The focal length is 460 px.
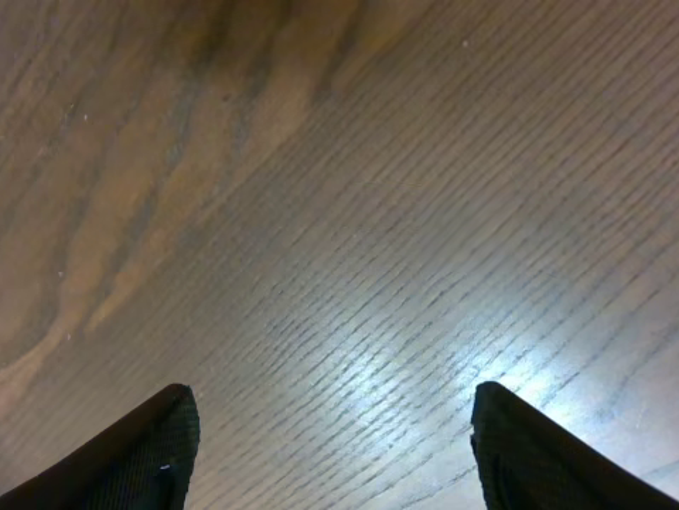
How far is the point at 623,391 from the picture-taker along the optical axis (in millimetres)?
194

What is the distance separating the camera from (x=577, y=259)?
17.9 centimetres

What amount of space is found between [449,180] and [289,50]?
0.075 m

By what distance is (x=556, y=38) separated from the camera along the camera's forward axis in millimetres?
157

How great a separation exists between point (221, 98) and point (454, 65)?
0.281ft

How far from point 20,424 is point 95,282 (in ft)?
0.310

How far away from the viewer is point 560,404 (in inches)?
7.78

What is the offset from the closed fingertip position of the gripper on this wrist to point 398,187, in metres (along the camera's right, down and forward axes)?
(0.025, -0.060, 0.081)

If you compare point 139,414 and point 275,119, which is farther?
point 275,119

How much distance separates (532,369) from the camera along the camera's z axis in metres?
0.194

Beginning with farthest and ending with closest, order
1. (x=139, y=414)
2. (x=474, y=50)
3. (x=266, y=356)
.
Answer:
1. (x=266, y=356)
2. (x=474, y=50)
3. (x=139, y=414)

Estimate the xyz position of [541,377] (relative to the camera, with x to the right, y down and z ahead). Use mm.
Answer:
(85, 51, 195)

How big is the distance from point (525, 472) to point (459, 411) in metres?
0.143

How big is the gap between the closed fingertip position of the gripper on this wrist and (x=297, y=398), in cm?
11.7

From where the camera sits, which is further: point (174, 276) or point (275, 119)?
point (174, 276)

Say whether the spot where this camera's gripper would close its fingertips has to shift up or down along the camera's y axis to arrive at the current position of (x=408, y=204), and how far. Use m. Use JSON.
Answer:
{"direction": "up", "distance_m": 0.054}

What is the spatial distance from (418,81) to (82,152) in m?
0.134

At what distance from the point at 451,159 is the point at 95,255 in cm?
15.2

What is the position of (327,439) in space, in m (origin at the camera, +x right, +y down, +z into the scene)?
(-0.006, 0.085, 0.212)

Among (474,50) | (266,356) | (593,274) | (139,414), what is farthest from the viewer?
(266,356)

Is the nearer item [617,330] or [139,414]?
[139,414]

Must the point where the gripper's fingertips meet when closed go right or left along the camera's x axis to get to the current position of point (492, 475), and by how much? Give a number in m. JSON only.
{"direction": "right", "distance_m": 0.030}

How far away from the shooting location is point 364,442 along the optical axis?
0.211 meters

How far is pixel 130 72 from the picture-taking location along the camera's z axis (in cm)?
17.0

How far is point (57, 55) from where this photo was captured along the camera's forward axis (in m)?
0.170

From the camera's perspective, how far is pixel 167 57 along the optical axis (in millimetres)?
167

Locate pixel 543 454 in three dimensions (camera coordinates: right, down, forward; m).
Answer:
(0.029, 0.028, 0.065)
